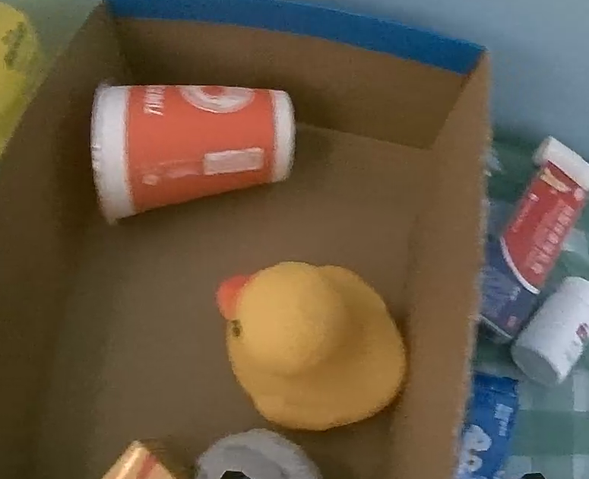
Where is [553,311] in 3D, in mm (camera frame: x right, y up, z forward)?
(155, -38, 249)

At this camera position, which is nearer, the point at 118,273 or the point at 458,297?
the point at 458,297

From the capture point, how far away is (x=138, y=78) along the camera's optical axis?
0.287 m

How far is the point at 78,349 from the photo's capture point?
0.260 metres

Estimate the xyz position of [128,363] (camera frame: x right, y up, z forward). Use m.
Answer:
(-0.099, -0.067, 0.256)

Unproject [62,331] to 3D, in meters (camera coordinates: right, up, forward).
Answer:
(-0.147, -0.048, 0.264)

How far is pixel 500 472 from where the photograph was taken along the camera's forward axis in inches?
9.01

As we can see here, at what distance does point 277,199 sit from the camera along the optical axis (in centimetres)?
29.0

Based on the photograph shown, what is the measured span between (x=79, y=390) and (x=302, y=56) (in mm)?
231

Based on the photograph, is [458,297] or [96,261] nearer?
[458,297]

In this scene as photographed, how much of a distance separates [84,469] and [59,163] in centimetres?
17.5

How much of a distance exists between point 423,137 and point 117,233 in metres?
0.204

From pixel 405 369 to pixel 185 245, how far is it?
5.81 inches

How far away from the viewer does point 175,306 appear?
26.7cm

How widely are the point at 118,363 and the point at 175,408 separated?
0.044 m

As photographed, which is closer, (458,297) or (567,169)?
(458,297)

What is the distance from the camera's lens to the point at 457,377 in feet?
0.532

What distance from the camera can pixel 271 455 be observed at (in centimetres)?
20.9

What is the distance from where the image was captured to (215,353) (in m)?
0.260

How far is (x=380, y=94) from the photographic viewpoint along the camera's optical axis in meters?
0.276

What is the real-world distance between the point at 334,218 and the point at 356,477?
0.154 m
